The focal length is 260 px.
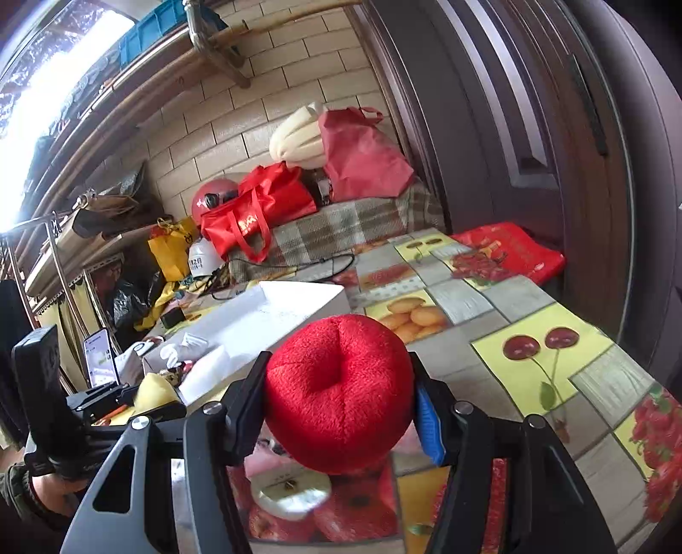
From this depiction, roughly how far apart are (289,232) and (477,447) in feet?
2.685

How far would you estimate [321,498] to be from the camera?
14.0cm

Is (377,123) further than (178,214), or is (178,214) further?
(178,214)

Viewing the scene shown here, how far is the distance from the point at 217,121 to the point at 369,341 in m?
1.320

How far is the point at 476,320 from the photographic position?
0.267 metres

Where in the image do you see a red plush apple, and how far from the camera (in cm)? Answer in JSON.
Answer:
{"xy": [339, 392], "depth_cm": 8.3}

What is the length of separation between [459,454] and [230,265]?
92.5 cm

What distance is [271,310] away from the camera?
49.2 centimetres

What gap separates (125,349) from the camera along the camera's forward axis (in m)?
0.948

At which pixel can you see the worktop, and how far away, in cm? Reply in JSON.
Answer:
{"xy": [533, 315], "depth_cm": 22.8}

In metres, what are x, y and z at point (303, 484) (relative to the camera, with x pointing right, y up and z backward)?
(-0.026, -0.146, -0.155)

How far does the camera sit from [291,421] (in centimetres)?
7.9

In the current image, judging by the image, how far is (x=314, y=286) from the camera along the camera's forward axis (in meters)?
0.421

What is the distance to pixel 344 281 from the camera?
0.529 meters

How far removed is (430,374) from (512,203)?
0.663m

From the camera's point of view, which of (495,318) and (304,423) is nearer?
(304,423)

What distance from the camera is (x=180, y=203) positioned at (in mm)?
1101

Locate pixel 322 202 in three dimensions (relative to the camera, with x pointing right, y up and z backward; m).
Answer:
(-0.055, 0.307, -0.902)

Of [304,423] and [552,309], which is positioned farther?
[552,309]
